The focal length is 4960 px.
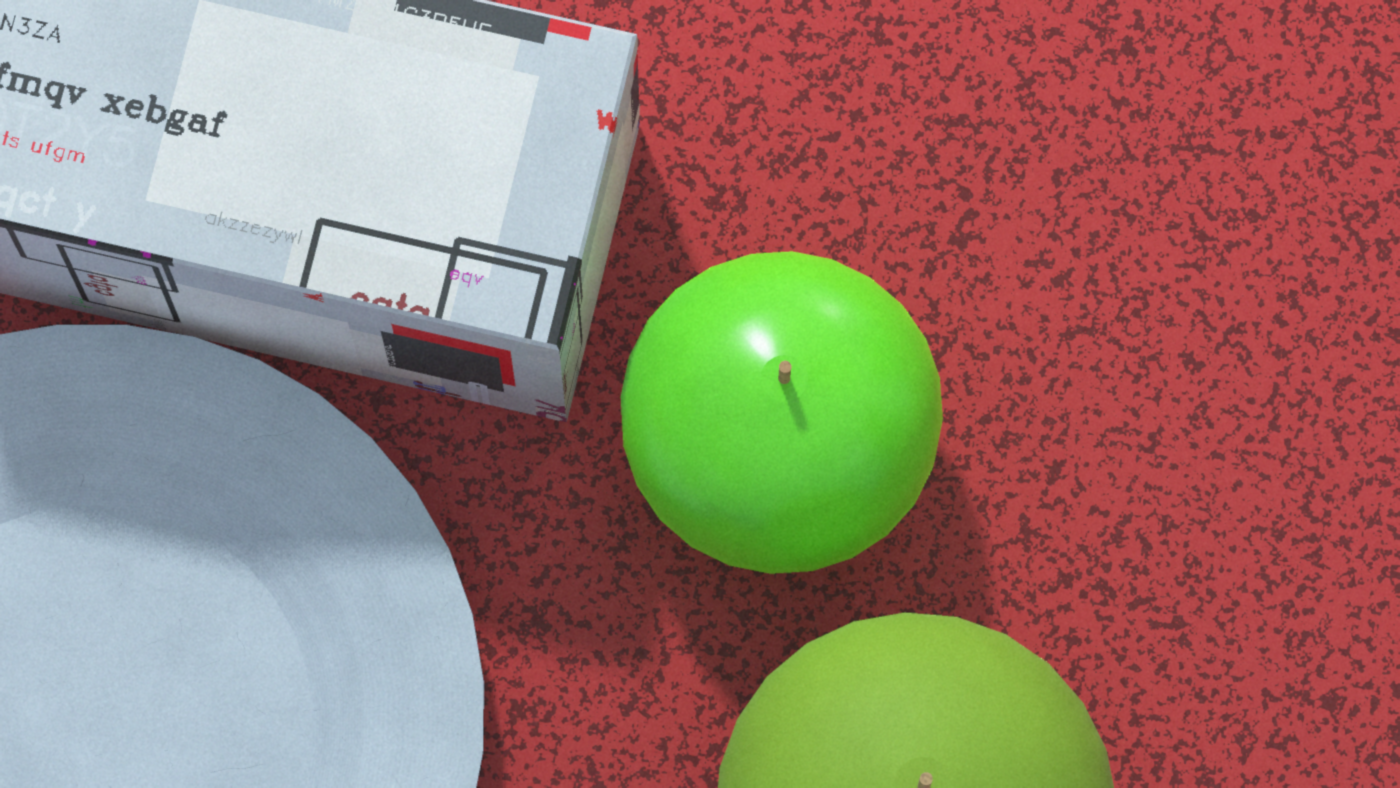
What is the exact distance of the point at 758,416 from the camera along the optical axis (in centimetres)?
100.2

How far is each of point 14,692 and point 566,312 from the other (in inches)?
5.88

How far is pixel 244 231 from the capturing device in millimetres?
1004

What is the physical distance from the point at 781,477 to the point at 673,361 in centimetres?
3.3

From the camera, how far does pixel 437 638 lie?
103.8 cm

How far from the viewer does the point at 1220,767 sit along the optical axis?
41.24 inches

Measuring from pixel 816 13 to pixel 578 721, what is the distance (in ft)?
0.541

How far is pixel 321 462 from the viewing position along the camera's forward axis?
1047 mm

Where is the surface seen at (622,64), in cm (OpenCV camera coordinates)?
(-1.6, -6.7, 101.2)

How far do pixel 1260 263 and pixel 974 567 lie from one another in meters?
0.092

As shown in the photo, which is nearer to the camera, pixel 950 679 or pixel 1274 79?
pixel 950 679

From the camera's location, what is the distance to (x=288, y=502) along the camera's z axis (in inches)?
41.28

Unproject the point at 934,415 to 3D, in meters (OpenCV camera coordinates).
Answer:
(0.048, 0.004, 1.021)

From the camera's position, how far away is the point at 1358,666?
1.052 m

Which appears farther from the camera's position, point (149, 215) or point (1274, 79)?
point (1274, 79)

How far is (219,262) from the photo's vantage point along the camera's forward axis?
1.002m

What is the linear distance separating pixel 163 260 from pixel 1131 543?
21.6 centimetres

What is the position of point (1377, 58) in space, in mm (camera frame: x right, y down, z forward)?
(148, -73, 1083)

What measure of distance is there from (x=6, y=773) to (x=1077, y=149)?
0.874ft

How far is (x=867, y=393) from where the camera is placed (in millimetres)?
1006
